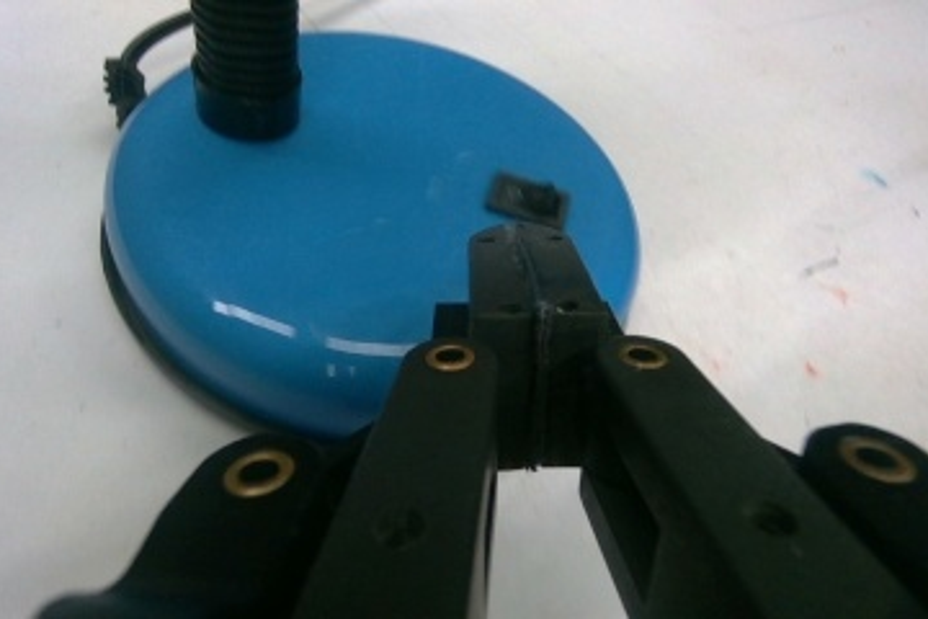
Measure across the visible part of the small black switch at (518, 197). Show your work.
Physical span ≈ 2.1 cm
Edge pixels: (490, 191), (565, 209)
Apparent span = √((565 - 490)² + (209 - 191)²) = 77 px
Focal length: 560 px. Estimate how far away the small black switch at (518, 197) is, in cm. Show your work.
Depth = focal length · physical span / apparent span = 560 · 2.1 / 77 = 15.3 cm
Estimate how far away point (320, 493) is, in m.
0.06
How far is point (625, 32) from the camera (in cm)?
28.4
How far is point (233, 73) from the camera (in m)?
0.12
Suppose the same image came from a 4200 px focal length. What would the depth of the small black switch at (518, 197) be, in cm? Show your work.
Depth = focal length · physical span / apparent span = 4200 · 2.1 / 77 = 114.5 cm
